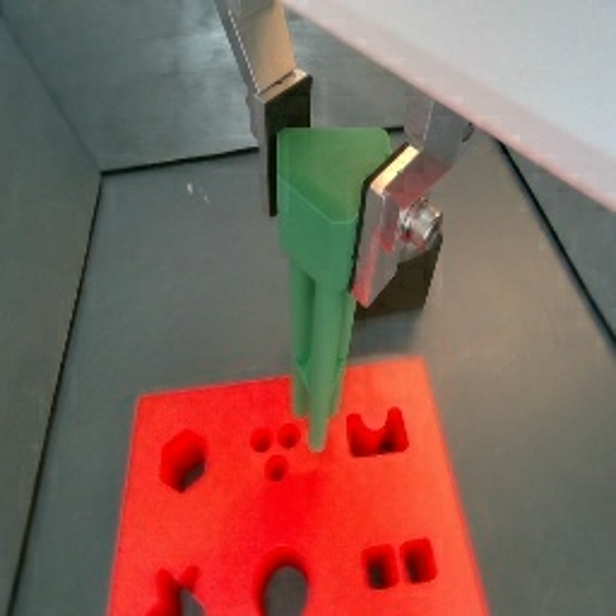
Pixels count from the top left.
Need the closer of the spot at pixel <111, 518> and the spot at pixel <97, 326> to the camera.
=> the spot at pixel <111, 518>
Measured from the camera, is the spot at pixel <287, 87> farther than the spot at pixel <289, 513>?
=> no
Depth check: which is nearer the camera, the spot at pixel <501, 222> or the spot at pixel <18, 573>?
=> the spot at pixel <18, 573>
